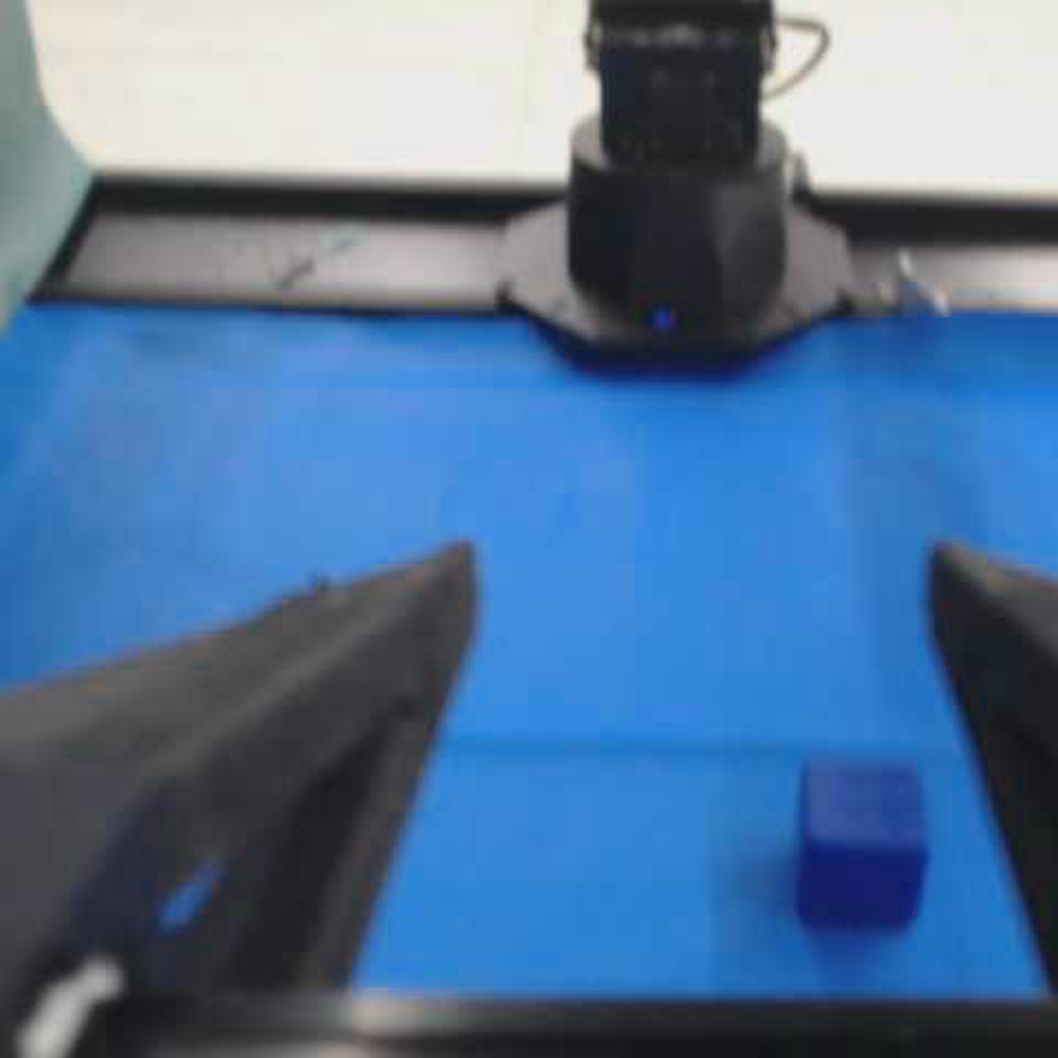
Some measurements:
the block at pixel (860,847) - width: 3.9cm
